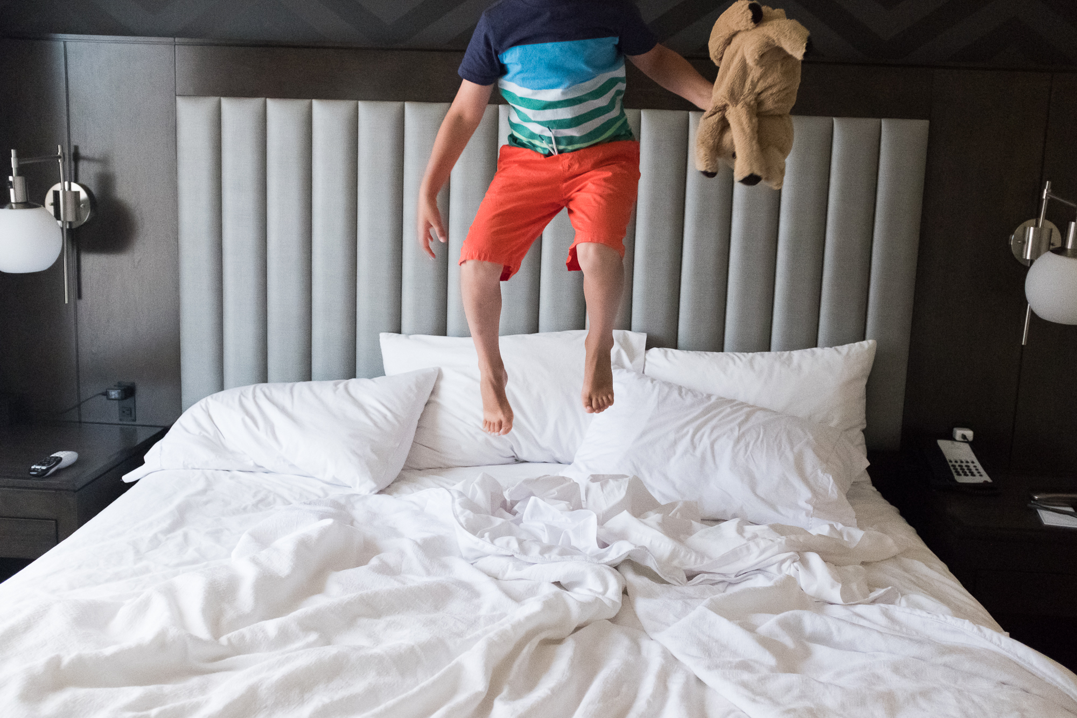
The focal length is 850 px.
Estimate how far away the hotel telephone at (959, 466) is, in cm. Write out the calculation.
Edge pixels: (923, 441), (997, 490)
True size parallel to the image plane ≈ 27.1 cm
Size in the image = sqrt((997 - 923)^2 + (490 - 441)^2) = 89 px
Depth = focal length * true size / size in the image = 850 * 27.1 / 89 = 258.8 cm
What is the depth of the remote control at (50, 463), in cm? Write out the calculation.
Edge pixels: (30, 474), (77, 452)
True size parallel to the image plane ≈ 14.8 cm
Size in the image = sqrt((77 - 30)^2 + (474 - 452)^2) = 52 px
Depth = focal length * true size / size in the image = 850 * 14.8 / 52 = 241.9 cm
